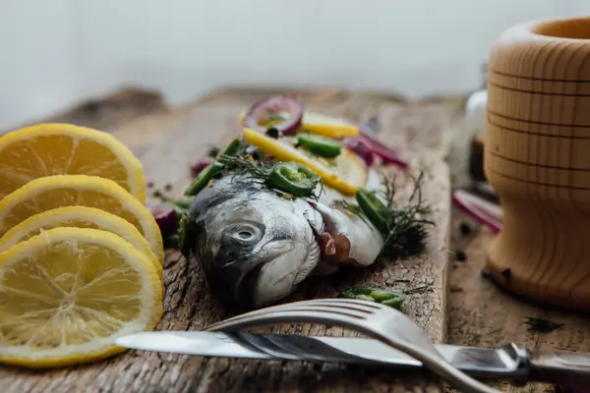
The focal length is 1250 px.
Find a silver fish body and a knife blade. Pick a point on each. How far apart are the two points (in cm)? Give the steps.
Silver fish body: pixel (269, 241), depth ≈ 44.2 cm
Knife blade: pixel (322, 349), depth ≈ 41.8 cm
Difference in the image plane ≈ 4.0 cm
Depth difference = 44.2 - 41.8 = 2.4 cm
Straight-line distance = √(difference in the image plane² + depth difference²) = √(4.0² + 2.4²) = 4.7 cm
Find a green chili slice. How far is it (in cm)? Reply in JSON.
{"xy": [375, 296], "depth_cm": 46.5}
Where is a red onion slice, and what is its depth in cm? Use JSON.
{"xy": [275, 109], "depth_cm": 58.4}
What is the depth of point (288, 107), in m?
0.583
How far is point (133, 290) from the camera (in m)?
0.439
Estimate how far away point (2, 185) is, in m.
0.489
